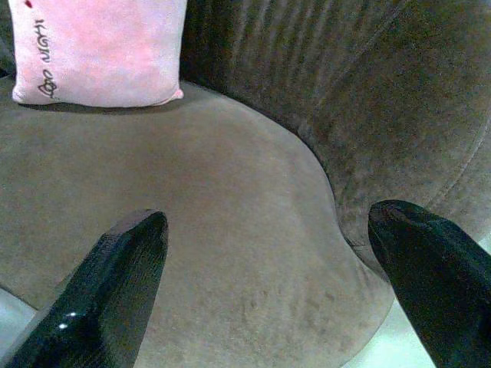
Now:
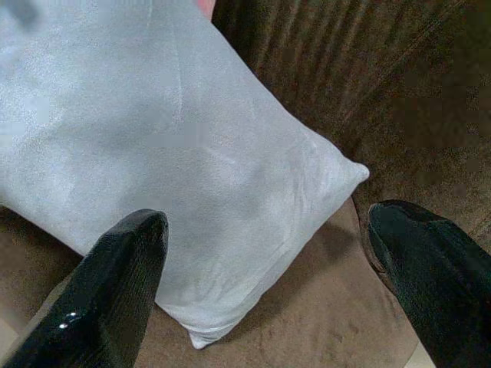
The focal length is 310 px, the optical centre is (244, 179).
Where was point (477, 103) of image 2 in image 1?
[435, 83]
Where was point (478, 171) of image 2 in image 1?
[436, 145]
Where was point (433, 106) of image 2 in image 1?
[398, 87]
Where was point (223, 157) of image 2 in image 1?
moved
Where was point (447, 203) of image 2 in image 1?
[410, 176]
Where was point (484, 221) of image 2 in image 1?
[441, 190]
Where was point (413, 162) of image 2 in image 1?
[381, 141]
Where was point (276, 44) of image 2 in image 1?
[251, 32]
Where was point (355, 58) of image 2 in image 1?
[326, 44]
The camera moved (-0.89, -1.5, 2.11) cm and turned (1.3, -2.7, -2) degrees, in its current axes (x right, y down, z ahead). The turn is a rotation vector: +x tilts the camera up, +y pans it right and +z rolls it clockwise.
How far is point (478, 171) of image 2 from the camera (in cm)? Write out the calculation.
Same point in image 1: (436, 145)
Lens distortion: small
With the camera's turn undone = (436, 145) rotated by (-1.3, 2.7, 2) degrees = (457, 158)
Disparity in x = 457 - 478 = -21 px
Pixels from centre = 457 - 244 = 213 px
Depth = (focal length * move right - pixels from centre * move ahead) / disparity = (310 * (-0.89) - 213 * 2.11) / (-21) = (-275.9 - 449.43) / (-21) = -725.33 / (-21) = 34.5 cm
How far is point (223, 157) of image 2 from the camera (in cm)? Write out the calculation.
Same point in image 1: it moved, so can't triangulate
Estimated depth ~ 25.3 cm
